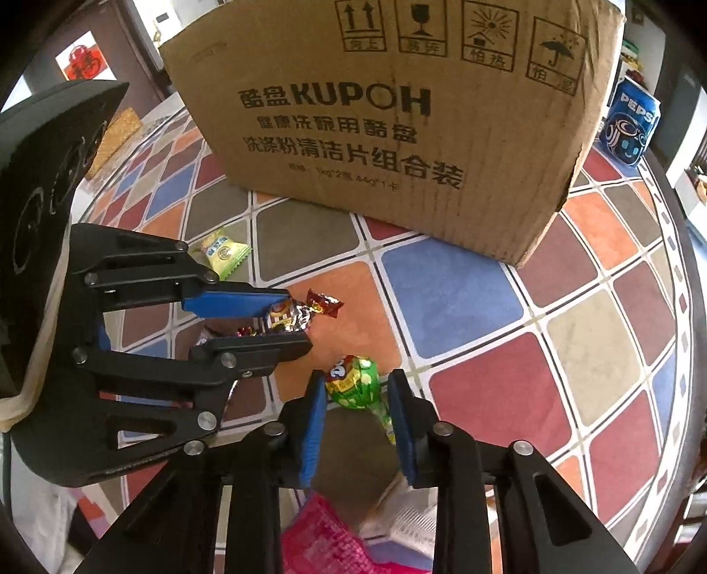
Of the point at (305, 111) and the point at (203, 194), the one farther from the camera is the point at (203, 194).
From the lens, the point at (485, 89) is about 6.0cm away.
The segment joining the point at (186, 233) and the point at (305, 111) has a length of 16.3cm.
